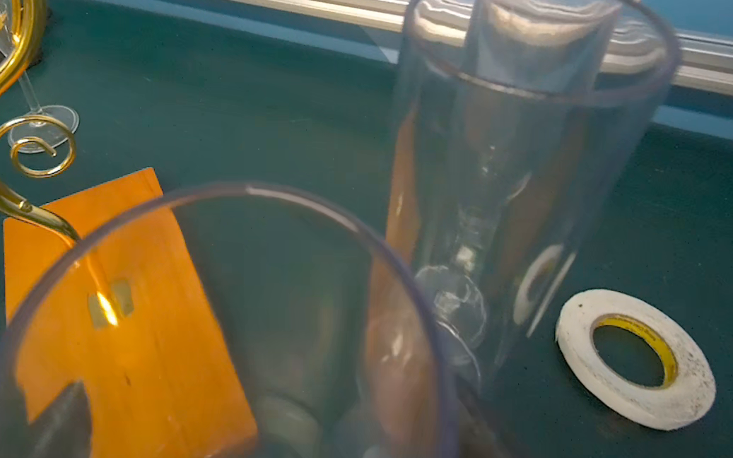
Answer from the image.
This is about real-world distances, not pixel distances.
Between the spot at pixel (685,218) and the spot at pixel (644,402), how far is it?
Answer:
6.3 inches
Nearer to camera: the spot at pixel (632,268), or the spot at pixel (321,127)?
Answer:
the spot at pixel (632,268)
Estimate depth: the spot at pixel (644,402).
Answer:
12.3 inches
Is the spot at pixel (422,302) nearer the camera than the spot at pixel (672,207) is? Return a boolean.
Answer:
true
